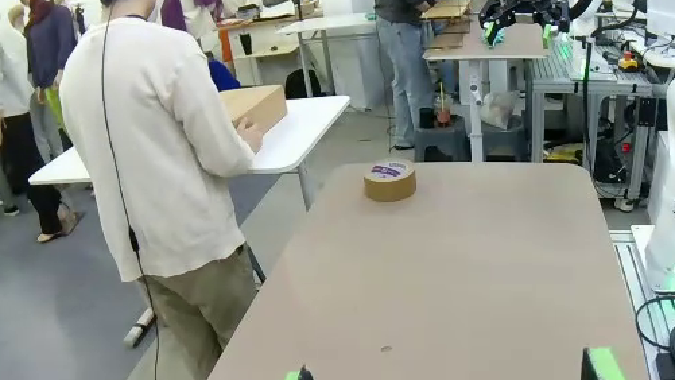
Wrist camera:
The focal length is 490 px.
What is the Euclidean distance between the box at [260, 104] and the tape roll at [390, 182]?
Straight line: 60.9 centimetres.

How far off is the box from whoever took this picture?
136.0 centimetres from the camera.

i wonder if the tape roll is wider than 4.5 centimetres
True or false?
true

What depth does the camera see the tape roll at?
Its depth is about 97.3 centimetres.

